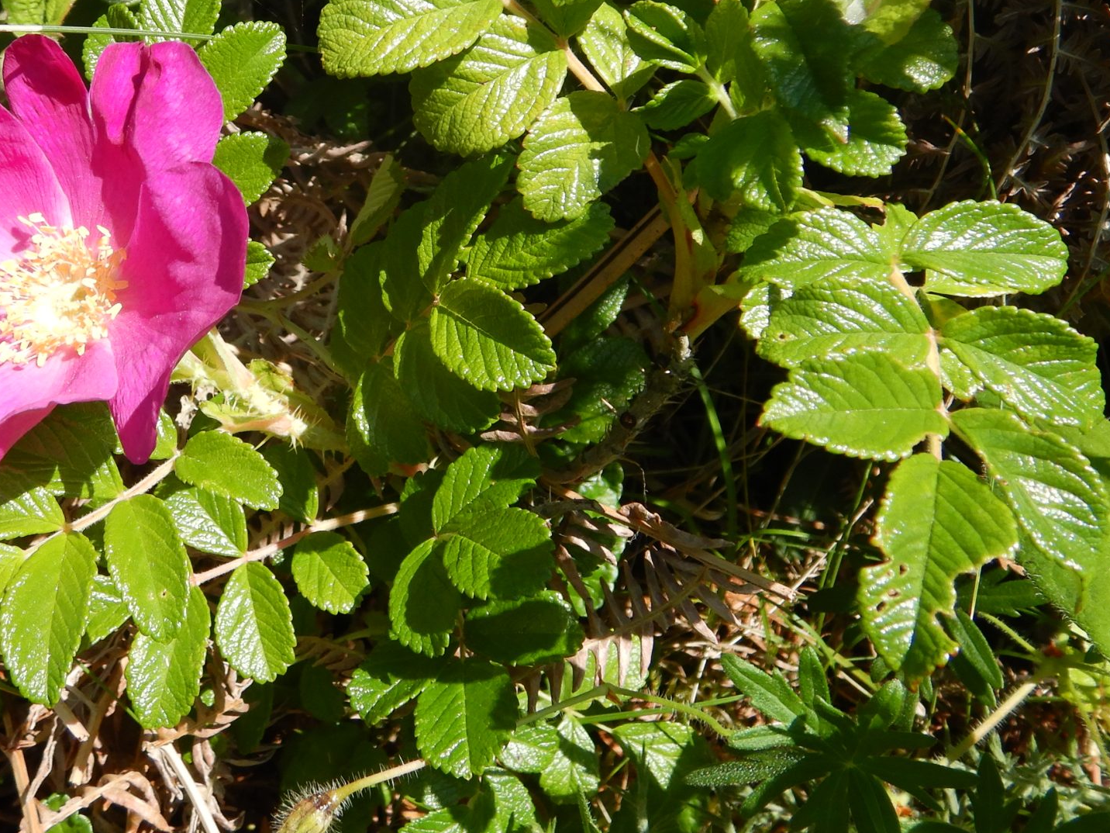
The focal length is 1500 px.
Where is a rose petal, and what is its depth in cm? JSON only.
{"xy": [172, 288], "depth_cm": 24.9}
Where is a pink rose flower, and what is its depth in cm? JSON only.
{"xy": [13, 258], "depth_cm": 28.2}
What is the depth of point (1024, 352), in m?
0.227
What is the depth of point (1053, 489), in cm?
21.8
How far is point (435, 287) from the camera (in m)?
0.256
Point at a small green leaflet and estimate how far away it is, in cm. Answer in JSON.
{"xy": [928, 558], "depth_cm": 21.6}
